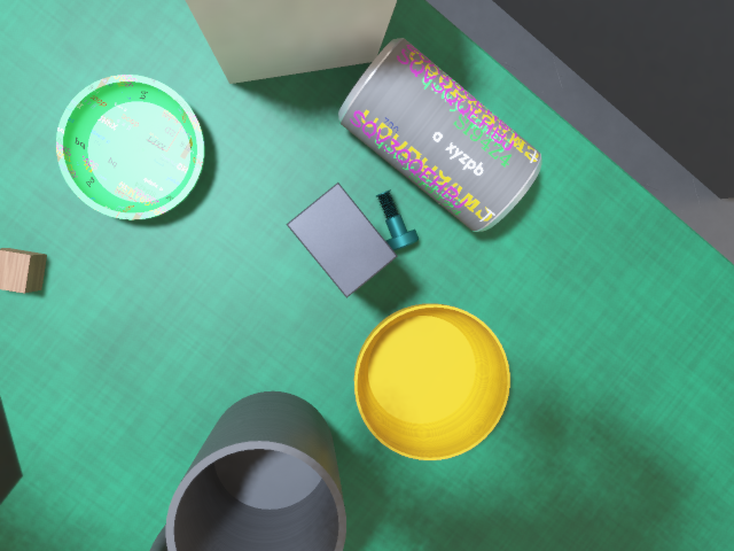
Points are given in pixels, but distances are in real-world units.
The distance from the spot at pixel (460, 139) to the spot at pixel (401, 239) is 3.1 in.
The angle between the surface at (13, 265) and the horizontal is 0°.
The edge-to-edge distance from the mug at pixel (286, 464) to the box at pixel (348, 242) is 3.3 in.
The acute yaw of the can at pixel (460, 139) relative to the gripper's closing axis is 38°.
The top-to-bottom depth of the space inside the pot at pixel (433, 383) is 1.6 in.
